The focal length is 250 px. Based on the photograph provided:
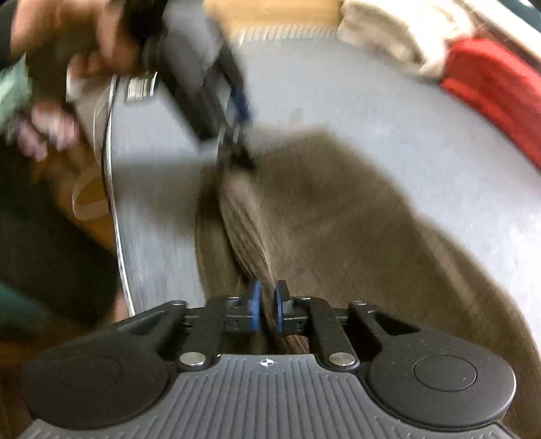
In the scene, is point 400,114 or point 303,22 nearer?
point 400,114

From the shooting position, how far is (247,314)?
0.300 feet

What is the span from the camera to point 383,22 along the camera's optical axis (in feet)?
2.153

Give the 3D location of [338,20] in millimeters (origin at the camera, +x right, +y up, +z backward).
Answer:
(317, 959, -853)

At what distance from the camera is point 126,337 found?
0.198 feet

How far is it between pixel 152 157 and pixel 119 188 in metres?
0.069

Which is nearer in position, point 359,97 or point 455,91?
point 359,97

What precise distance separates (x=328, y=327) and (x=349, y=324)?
0.052 feet

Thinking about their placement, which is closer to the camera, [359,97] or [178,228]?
[178,228]

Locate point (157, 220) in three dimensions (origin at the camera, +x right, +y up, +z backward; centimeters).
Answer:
(-13.0, 0.6, -27.3)

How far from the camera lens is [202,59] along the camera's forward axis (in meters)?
0.155

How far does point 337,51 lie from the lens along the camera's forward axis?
74.9 cm

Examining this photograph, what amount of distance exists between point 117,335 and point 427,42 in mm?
1032

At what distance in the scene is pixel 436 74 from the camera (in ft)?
2.041

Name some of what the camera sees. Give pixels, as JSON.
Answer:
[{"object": "pants", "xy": [338, 216]}]

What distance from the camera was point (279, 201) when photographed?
0.273 m

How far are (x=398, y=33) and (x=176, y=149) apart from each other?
893 millimetres

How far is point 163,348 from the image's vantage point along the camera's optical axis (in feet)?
0.206
